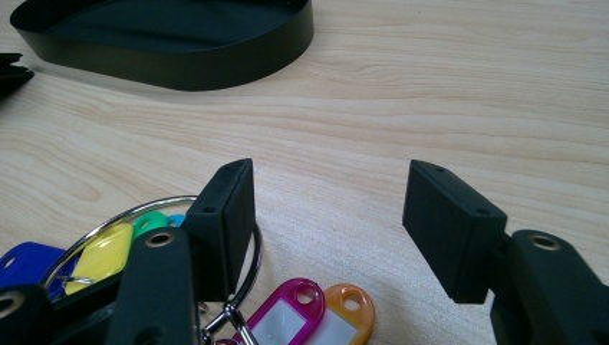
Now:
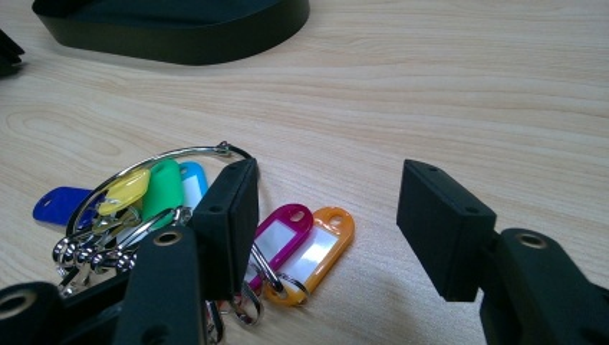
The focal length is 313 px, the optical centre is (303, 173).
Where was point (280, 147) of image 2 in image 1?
[284, 198]
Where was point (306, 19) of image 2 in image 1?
[310, 41]
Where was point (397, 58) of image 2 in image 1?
[412, 91]
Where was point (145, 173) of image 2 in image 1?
[127, 228]
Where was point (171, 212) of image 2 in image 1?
hidden
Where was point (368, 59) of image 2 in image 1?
[380, 91]
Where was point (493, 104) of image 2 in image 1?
[523, 152]
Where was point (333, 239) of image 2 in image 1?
[352, 330]
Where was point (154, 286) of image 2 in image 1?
on the gripper
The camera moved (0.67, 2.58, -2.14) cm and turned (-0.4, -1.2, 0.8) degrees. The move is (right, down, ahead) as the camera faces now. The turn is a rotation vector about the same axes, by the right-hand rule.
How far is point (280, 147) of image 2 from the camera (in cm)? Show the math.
Match in image 1: (284, 198)
Lens distortion: small
Without the rotation = (284, 198) rotated by (0.4, 1.2, -0.8) degrees = (291, 196)
Shift in y = 196 - 147 = 49 px
Pixels from centre = 196 - 173 = 23 px
Depth = (focal length · move down - pixels from centre · move ahead) / shift = (313 · 2.58 - 23 · (-2.14)) / 49 = (807.54 - (-49.22)) / 49 = 856.76 / 49 = 17.5 cm
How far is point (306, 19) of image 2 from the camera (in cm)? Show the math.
Match in image 1: (310, 41)
Lens distortion: small
Without the rotation = (310, 41) rotated by (0.4, 1.2, -0.8) degrees = (315, 38)
Shift in y = 38 - 19 = 19 px
Pixels from centre = 38 - 173 = -135 px
Depth = (focal length · move down - pixels from centre · move ahead) / shift = (313 · 2.58 - (-135) · (-2.14)) / 19 = (807.54 - 288.9) / 19 = 518.64 / 19 = 27.3 cm
